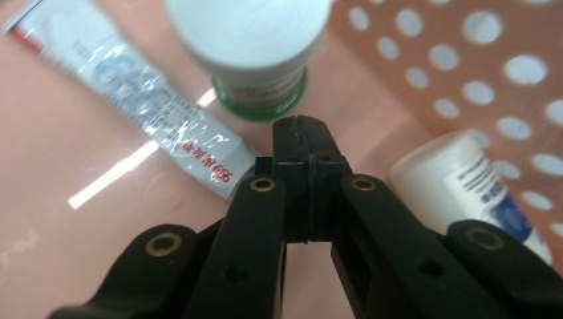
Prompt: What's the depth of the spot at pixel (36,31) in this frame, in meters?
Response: 0.110 m

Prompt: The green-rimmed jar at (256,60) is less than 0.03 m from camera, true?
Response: no

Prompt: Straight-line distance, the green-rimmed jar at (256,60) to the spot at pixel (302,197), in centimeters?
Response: 3.5 cm

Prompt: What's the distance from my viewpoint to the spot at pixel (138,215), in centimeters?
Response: 11.7 cm

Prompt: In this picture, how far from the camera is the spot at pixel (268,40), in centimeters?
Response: 6.8 cm

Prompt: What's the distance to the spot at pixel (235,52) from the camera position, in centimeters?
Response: 6.8 cm

